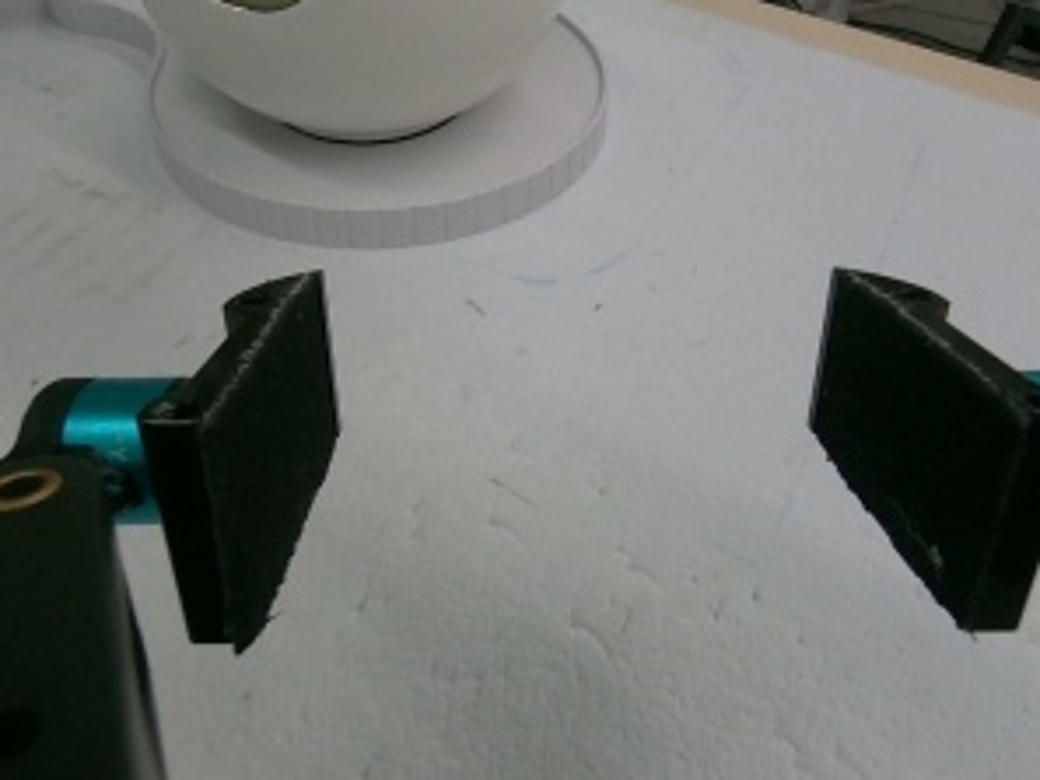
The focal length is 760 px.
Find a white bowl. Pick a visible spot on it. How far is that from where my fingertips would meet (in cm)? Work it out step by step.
Where the fingertips would meet: pixel (573, 407), depth ≈ 11.2 cm
White bowl: pixel (404, 36), depth ≈ 20.1 cm
Forward = object depth - fingertip depth = 20.1 - 11.2 = 8.9 cm
Right of the fingertips ≈ -3.8 cm
Down from the fingertips ≈ -9.3 cm
Distance = √(forward² + right² + down²) = √(8.9² + (-3.8)² + (-9.3)²) = 13.4 cm
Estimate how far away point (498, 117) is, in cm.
26.5
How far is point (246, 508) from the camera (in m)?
0.08
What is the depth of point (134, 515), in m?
0.08
